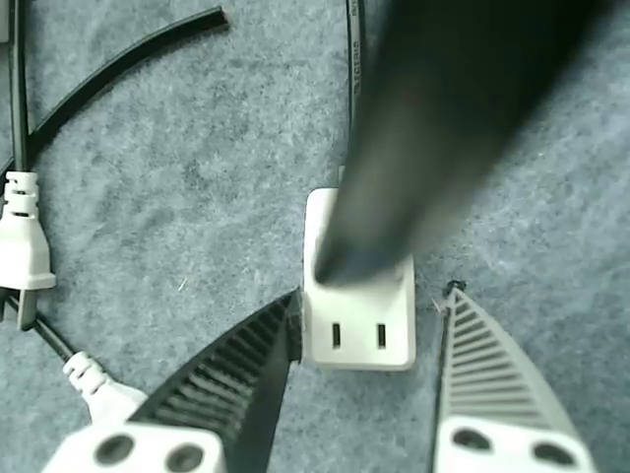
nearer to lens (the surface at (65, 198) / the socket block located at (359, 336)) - The socket block located at (359, 336)
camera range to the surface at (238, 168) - 141 millimetres
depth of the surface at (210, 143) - 142 millimetres
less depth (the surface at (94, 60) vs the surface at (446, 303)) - The surface at (446, 303)
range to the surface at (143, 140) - 145 millimetres
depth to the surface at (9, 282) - 142 millimetres
